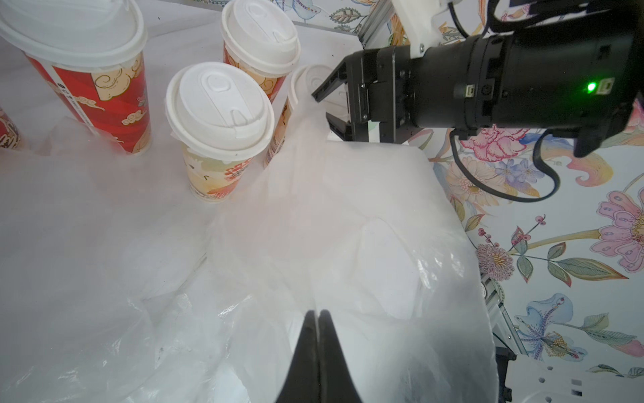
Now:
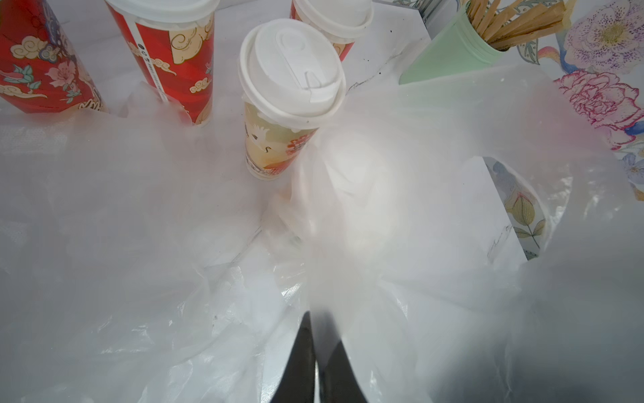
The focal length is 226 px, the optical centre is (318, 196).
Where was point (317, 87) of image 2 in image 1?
[243, 124]
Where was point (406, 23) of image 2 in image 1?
[346, 48]
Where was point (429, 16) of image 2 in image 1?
[368, 40]
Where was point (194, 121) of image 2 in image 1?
[130, 150]
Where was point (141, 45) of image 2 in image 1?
[61, 85]
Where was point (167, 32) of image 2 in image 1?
[89, 74]
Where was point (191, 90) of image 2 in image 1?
[124, 122]
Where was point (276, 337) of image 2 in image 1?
[228, 359]
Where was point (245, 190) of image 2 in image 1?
[190, 215]
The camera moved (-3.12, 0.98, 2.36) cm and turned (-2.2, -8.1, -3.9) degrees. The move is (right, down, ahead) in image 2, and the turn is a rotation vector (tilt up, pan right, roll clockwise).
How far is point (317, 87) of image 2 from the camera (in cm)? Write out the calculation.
Match in image 1: (243, 124)
Lens distortion: small, but non-square pixels can throw off triangulation
Estimated depth ≈ 17.2 cm
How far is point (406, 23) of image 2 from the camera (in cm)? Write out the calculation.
Match in image 1: (346, 48)
Lens distortion: small, but non-square pixels can throw off triangulation
Estimated depth ≈ 55.4 cm
